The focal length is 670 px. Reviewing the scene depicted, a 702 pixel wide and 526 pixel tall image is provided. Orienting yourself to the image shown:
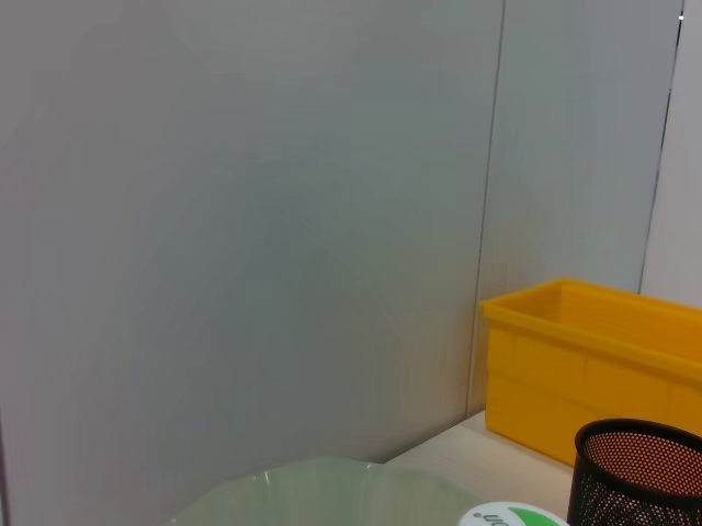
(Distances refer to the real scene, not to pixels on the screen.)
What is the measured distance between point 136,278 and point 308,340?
140 mm

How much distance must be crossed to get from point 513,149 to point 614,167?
0.750ft

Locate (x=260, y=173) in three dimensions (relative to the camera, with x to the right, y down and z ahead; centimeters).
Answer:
(-4.9, -5.5, 39.6)

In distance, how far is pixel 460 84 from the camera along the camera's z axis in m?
0.518

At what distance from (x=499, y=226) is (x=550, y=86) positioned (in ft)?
0.457

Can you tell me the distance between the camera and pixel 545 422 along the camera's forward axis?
0.552 metres

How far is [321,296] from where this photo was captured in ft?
1.497

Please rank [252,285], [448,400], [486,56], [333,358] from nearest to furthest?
[252,285] → [333,358] → [486,56] → [448,400]

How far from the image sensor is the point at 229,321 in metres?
0.404

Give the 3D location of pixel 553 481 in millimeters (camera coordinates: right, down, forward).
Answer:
(165, 169, 528)

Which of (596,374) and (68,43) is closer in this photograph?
(68,43)

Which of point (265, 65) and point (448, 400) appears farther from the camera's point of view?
point (448, 400)

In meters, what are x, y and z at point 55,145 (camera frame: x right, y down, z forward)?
(-0.132, -0.056, 0.310)

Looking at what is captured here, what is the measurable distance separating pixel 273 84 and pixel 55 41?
0.411 feet

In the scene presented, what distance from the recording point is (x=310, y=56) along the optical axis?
1.329 ft

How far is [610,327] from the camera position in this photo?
2.048 feet

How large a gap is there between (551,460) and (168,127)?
409mm

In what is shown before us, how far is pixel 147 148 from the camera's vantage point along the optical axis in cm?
34.4

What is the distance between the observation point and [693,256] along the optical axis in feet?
2.803

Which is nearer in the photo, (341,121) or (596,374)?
(341,121)

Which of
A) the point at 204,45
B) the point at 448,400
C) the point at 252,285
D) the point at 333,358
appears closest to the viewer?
the point at 204,45

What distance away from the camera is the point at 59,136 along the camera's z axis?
0.311 metres

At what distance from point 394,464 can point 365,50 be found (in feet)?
1.047
